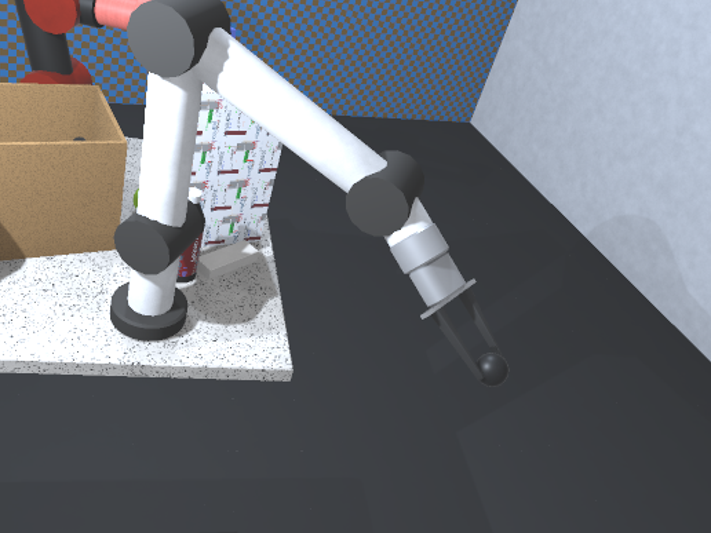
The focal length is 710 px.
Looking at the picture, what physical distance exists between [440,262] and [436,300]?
0.182 ft

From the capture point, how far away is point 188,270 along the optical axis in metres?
1.23

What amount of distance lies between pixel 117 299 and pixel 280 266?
1.73m

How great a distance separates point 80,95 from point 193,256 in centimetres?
35.8

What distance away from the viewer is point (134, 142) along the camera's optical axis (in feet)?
5.13

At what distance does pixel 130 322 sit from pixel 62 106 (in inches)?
17.25

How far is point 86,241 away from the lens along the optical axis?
122.7 cm

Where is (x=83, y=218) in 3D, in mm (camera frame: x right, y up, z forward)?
(-457, 81, 1194)

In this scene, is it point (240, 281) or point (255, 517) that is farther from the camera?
point (255, 517)

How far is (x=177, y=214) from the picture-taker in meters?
1.01

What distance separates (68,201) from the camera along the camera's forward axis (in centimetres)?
116.1

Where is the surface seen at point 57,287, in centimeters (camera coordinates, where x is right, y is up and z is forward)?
(-48.4, -3.3, 116.0)

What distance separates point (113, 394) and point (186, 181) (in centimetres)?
136.0

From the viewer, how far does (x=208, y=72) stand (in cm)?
87.6

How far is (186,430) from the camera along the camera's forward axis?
2.12 metres

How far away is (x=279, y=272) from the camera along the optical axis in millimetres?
2825

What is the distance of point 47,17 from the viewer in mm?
1243

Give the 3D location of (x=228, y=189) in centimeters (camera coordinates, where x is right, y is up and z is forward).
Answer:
(-23.0, 13.9, 127.9)

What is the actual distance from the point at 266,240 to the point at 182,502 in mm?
915
